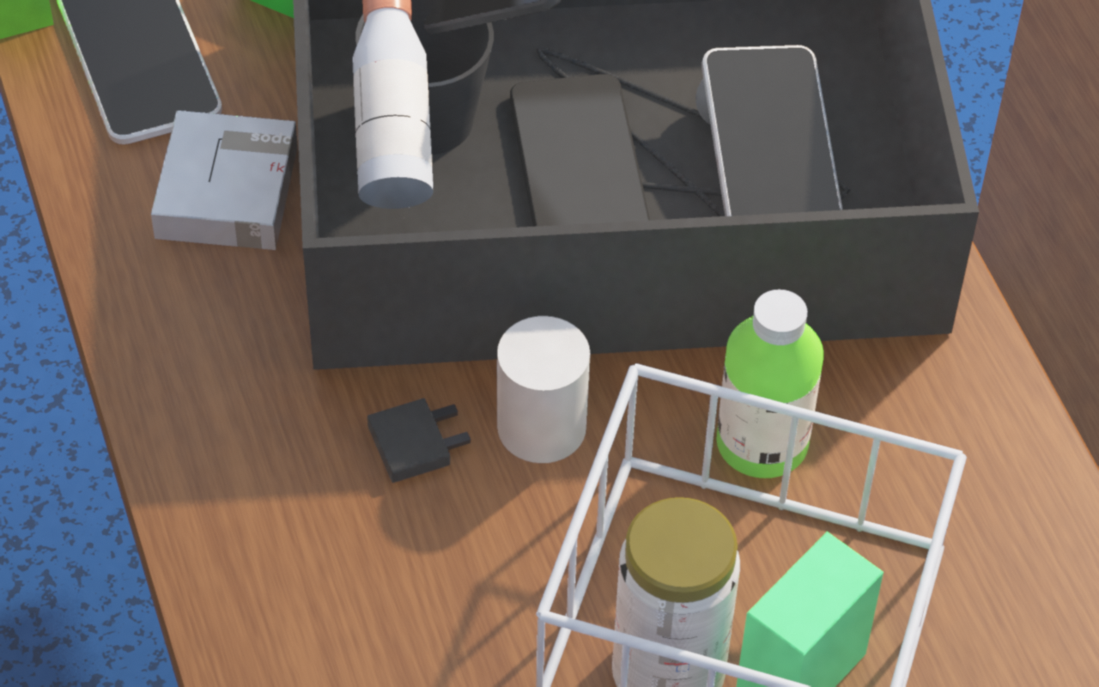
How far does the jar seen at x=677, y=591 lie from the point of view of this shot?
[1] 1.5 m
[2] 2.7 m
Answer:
[1]
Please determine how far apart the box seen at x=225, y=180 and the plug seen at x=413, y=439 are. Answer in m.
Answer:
0.2 m
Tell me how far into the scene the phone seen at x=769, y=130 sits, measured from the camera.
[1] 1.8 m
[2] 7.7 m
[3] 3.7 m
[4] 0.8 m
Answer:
[1]
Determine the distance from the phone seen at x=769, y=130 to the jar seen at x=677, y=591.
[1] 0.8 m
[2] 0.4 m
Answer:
[2]
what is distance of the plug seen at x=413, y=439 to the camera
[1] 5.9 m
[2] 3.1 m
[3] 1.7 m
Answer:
[3]
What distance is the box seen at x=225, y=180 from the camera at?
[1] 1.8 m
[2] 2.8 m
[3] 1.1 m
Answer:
[1]
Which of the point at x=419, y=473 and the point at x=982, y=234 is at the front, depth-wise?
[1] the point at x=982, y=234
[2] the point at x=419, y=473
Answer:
[2]
